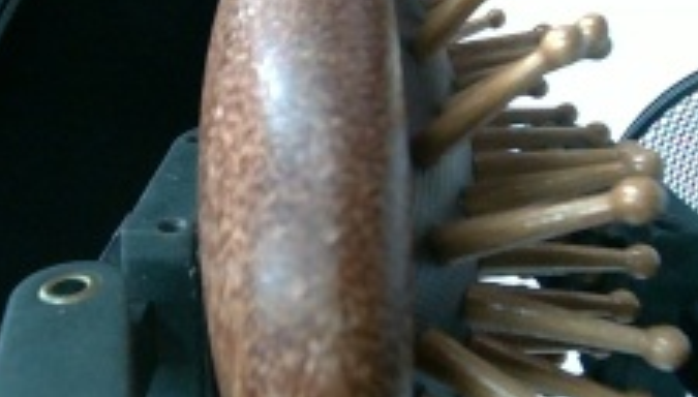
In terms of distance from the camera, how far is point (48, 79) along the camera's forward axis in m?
1.170

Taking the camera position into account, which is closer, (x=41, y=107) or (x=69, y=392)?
(x=69, y=392)

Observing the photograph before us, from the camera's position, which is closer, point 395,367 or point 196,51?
point 395,367

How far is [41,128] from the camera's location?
45.90 inches

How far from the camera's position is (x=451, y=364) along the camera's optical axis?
7.4 centimetres

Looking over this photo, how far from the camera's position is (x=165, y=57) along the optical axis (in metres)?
1.305

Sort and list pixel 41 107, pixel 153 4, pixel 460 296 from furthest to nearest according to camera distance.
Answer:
1. pixel 153 4
2. pixel 41 107
3. pixel 460 296

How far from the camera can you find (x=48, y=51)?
1169 millimetres

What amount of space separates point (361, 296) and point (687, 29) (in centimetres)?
34.5

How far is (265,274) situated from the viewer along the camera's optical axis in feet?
0.204

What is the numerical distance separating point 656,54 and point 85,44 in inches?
43.13

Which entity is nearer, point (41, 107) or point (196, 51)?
point (41, 107)

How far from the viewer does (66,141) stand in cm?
119.3

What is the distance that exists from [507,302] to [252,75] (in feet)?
0.132

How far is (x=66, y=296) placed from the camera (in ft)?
0.248

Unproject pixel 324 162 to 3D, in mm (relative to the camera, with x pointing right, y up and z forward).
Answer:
(-2, 3, 62)

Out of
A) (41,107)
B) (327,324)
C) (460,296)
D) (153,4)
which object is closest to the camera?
(327,324)

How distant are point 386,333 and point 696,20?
0.344 meters

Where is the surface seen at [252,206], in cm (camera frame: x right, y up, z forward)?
(-0.9, -0.1, 6.4)

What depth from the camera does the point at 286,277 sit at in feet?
0.201

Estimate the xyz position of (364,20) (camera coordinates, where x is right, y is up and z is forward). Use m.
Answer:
(0.001, 0.018, 0.067)
